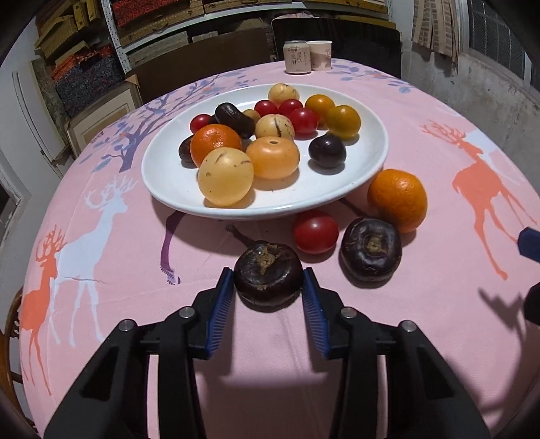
The actual distance between point (x=198, y=236) and point (x=369, y=83) is close to 453 mm.
The estimated depth of point (x=436, y=174) from the camera is 166 mm.
Along the camera's viewing axis, point (x=198, y=236) is 161 mm out.
The range from the camera to point (x=123, y=229) is 178 mm.
The z-distance from the camera to point (x=179, y=335) is 63 mm.
Between point (x=202, y=313) and point (x=369, y=83), the object deeper in the scene is point (x=369, y=83).
Measured from the camera, point (x=163, y=112) is 382 mm away.
The 3D distance between point (x=123, y=229) and point (x=179, y=335) comes to 167 mm.
